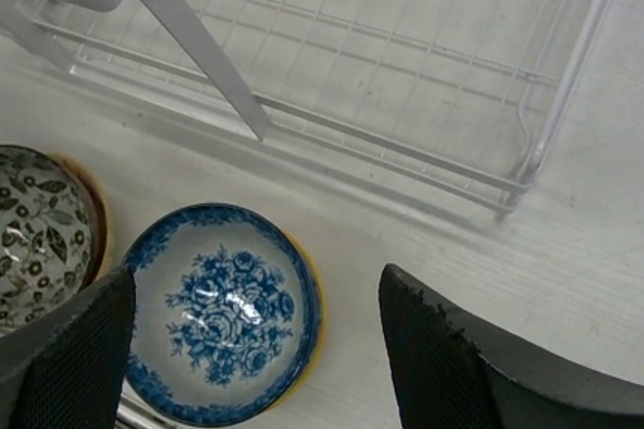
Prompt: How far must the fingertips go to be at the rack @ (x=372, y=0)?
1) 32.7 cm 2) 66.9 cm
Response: 1

